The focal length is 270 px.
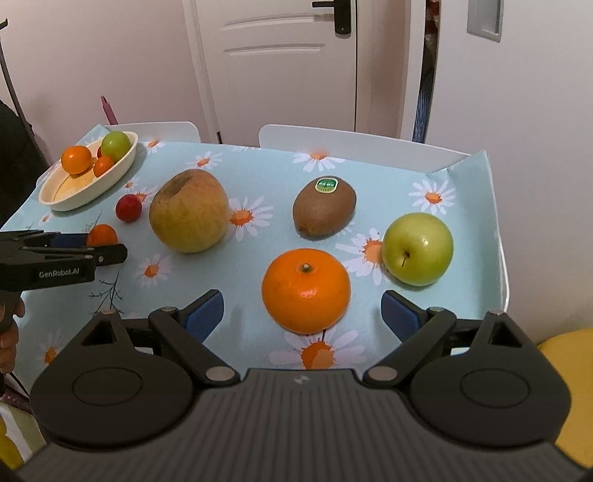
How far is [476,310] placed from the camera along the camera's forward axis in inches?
6.69

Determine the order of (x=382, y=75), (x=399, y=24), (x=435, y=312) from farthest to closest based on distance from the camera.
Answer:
(x=382, y=75)
(x=399, y=24)
(x=435, y=312)

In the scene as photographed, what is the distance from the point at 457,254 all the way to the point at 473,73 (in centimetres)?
22.9

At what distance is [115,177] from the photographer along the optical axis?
31.6cm

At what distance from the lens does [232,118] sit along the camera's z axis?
135.8 cm

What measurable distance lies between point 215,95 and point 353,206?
4.377 feet

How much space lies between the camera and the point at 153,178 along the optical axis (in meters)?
0.334

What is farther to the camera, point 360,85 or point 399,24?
point 360,85

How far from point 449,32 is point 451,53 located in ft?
0.092

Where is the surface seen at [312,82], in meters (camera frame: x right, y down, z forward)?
(0.059, -0.629, 1.089)

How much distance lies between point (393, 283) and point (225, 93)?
53.67 inches

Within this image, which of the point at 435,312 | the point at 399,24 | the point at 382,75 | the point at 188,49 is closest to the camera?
the point at 435,312

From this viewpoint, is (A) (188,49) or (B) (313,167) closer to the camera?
(B) (313,167)

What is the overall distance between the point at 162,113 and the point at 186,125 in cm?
94.3

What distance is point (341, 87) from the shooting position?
106.1 cm

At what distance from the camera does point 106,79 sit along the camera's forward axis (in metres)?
0.749

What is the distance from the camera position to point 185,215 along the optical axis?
0.640 feet

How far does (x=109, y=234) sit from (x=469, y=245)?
0.334m

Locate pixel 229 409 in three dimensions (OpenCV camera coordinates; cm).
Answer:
(-1.4, 3.6, 4.4)

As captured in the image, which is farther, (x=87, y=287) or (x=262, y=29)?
(x=262, y=29)

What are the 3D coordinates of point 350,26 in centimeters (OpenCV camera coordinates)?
(19.6, -77.4, 84.4)

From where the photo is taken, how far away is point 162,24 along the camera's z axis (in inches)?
34.62

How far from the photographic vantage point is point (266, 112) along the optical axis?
49.99 inches
